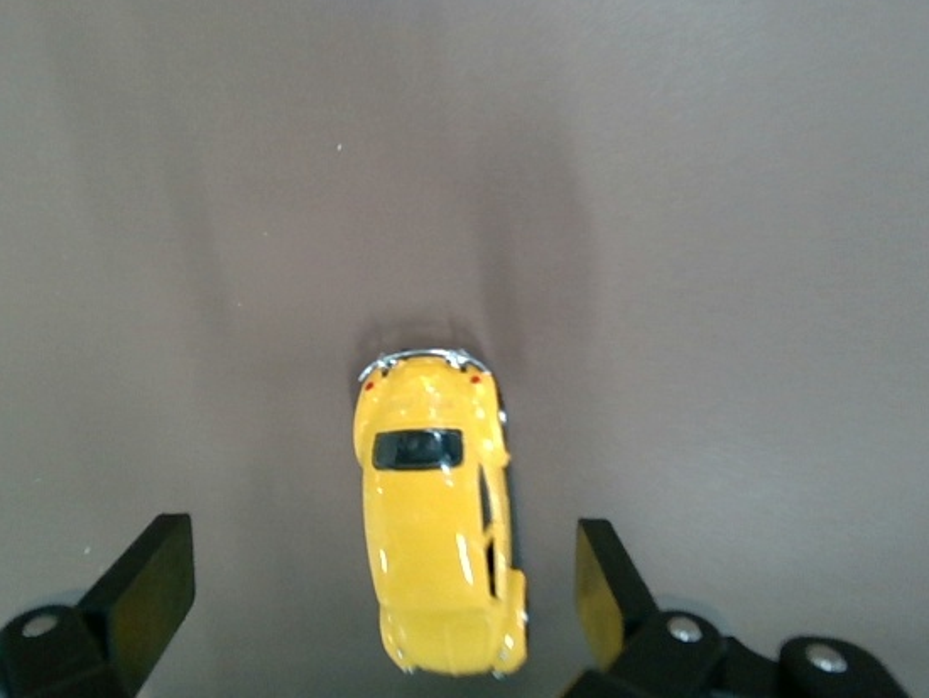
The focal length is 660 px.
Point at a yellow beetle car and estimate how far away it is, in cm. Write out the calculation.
Location: (431, 452)
Opposite edges: (365, 524), (510, 506)
Apparent size = √((510 - 365)² + (524 - 506)²) = 146 px
True size ≈ 4.1 cm
Distance = focal length · true size / apparent size = 660 · 4.1 / 146 = 18.5 cm
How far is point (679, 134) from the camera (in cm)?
18.6
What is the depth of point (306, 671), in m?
0.238
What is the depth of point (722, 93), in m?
0.183
